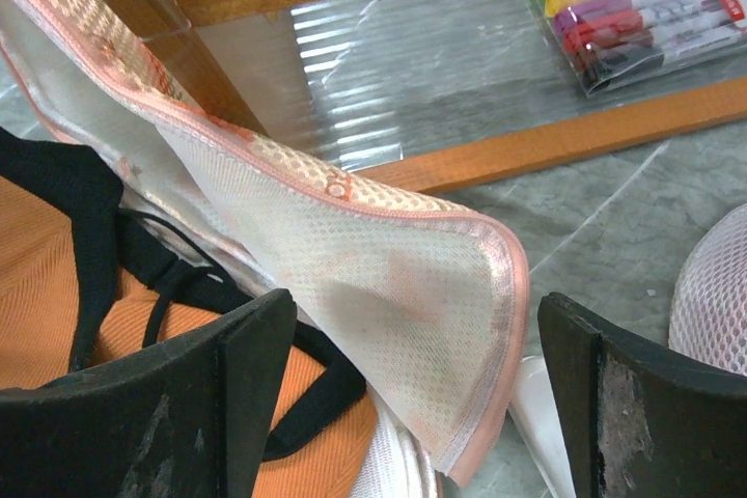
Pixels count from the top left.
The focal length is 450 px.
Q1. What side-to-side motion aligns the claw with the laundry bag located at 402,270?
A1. 4 millimetres left.

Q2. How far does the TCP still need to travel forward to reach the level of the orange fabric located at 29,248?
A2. ~51 millimetres.

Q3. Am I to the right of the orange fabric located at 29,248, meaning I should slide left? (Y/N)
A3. Y.

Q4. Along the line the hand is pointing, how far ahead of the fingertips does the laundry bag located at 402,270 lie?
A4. ~5 millimetres.

